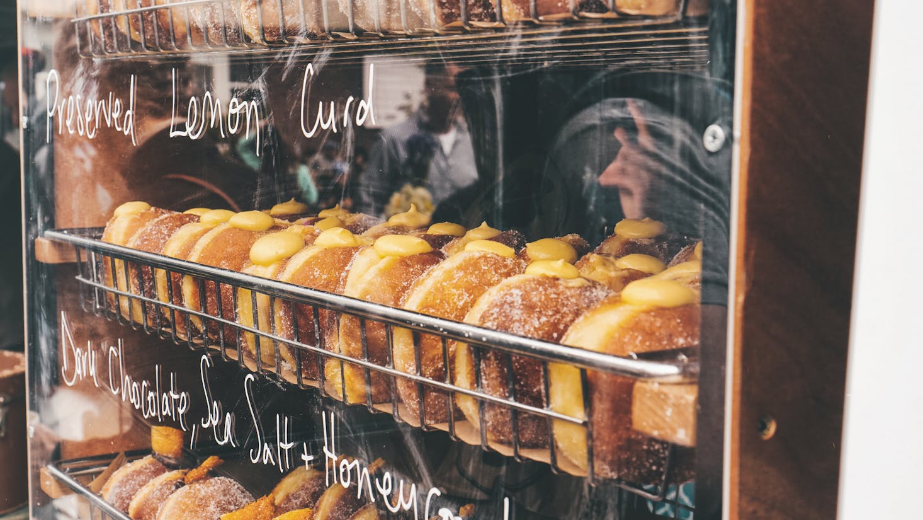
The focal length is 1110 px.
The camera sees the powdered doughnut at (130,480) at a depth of 874 mm.
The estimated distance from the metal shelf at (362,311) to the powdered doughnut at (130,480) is 388 mm.
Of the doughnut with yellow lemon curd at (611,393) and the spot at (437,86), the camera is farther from the spot at (437,86).
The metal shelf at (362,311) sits 582 mm from the camera.
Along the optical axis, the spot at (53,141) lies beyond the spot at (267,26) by 227 mm.
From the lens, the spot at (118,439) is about 917 mm away.
